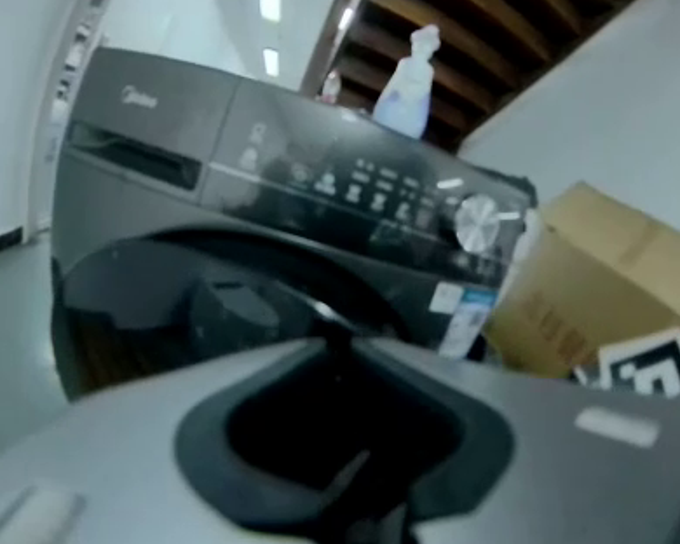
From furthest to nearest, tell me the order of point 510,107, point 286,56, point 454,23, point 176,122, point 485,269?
point 286,56, point 510,107, point 454,23, point 485,269, point 176,122

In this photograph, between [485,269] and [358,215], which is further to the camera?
[485,269]

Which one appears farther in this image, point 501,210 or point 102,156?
point 501,210

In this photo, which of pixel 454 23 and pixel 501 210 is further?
pixel 454 23

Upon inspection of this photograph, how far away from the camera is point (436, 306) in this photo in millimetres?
310

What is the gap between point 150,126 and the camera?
196 millimetres

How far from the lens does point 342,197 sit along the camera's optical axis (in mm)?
242

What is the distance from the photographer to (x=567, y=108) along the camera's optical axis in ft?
3.49

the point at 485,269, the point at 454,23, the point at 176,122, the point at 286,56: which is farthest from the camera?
the point at 286,56

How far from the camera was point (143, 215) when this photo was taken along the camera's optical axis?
22.5 centimetres

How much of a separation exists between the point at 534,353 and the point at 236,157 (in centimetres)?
88.9

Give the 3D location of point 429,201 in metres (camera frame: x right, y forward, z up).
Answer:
(0.095, 0.259, 0.072)

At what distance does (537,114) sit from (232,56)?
13.054 feet

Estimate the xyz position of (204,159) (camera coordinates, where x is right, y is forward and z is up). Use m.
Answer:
(-0.128, 0.213, 0.101)

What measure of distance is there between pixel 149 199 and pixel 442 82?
1.84 metres

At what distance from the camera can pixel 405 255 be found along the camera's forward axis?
0.905 feet

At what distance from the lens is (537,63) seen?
42.50 inches

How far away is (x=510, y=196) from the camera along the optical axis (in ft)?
0.93

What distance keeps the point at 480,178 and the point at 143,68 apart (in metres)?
0.39

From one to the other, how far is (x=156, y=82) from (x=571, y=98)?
1.95 meters

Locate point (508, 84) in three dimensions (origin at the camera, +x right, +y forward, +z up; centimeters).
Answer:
(114.3, 126.6, 118.0)

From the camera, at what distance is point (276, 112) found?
0.21m

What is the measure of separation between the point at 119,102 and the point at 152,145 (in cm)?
6.8
